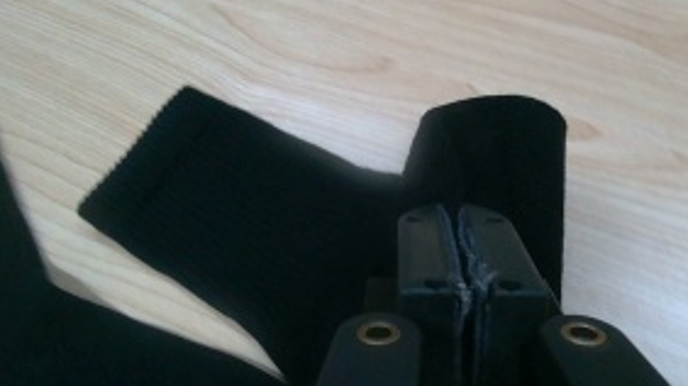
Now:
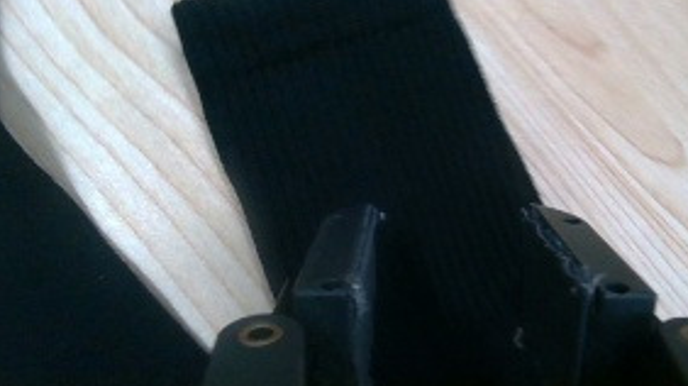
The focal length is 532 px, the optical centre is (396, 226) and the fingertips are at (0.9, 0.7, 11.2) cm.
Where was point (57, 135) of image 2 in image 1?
[84, 283]
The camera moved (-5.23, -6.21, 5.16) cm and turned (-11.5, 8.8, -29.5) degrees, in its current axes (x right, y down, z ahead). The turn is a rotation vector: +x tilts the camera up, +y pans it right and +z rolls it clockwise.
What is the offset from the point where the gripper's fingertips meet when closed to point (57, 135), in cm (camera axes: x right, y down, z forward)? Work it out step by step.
In image 1: (84, 283)
Lens distortion: small
Without the rotation = (84, 283) rotated by (11.5, -8.8, 29.5) degrees = (-3, -27)
Shift in y = -27 - 135 = -162 px
Pixels from centre = -27 - 226 = -253 px
Depth = (focal length * move down - pixels from centre * move ahead) / shift = (532 * (-6.21) - (-253) * 5.16) / (-162) = (-3303.72 - (-1305.48)) / (-162) = -1998.24 / (-162) = 12.3 cm
Right of the camera = (x - centre x) * depth / focal length = (57 - 396) * 12.3 / 532 = -7.8 cm
Down from the camera = (y - centre y) * depth / focal length = (135 - 226) * 12.3 / 532 = -2.1 cm
Offset = (right, down, depth) - fingertips = (-7.8, -2.1, 12.3) - (0.9, 0.7, 11.2) = (-8.7, -2.8, 1.1) cm
Between the fingers? no
